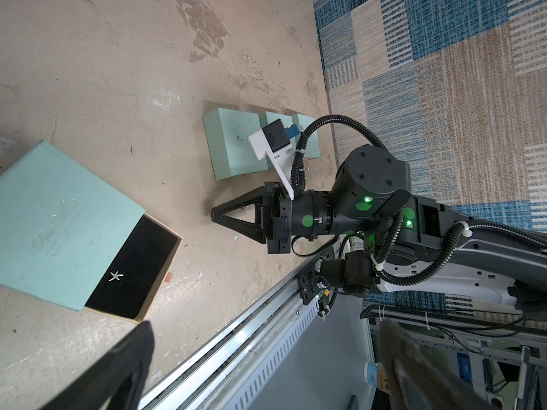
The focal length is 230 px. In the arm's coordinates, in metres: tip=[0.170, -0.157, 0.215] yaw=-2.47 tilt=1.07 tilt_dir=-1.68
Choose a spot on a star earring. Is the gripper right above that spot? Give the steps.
Star earring: at (115, 276)
Where the gripper would land: (110, 287)
Error right in the image ≈ 0.003 m
Error up in the image ≈ 0.009 m
Image right, in the arm's axes = (cos(yaw), sin(yaw)) = (cos(-2.47), sin(-2.47)) = (-0.783, -0.622)
Image up, in the arm's axes = (-sin(yaw), cos(yaw)) = (0.622, -0.783)
Move = error right × image right + error up × image up = 0.003 × (-0.783, -0.622) + 0.009 × (0.622, -0.783) = (0.003, -0.009) m
New position = tip + move = (0.170, -0.157) + (0.003, -0.009) = (0.173, -0.166) m
Distance to move = √(0.003² + (-0.009)²) = 0.009 m
Lined up (within 0.02 m)? 0.009 < 0.02, so yes
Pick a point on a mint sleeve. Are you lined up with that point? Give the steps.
Mint sleeve: at (39, 219)
Where the gripper would land: (110, 287)
Error right in the image ≈ -0.054 m
Error up in the image ≈ 0.049 m
Image right, in the arm's axes = (cos(yaw), sin(yaw)) = (cos(-2.47), sin(-2.47)) = (-0.783, -0.622)
Image up, in the arm's axes = (-sin(yaw), cos(yaw)) = (0.622, -0.783)
Move = error right × image right + error up × image up = -0.054 × (-0.783, -0.622) + 0.049 × (0.622, -0.783) = (0.073, -0.005) m
New position = tip + move = (0.170, -0.157) + (0.073, -0.005) = (0.243, -0.162) m
Distance to move = √(0.073² + (-0.005)²) = 0.073 m
Lined up (within 0.02 m)? 0.073 ≥ 0.02, so no
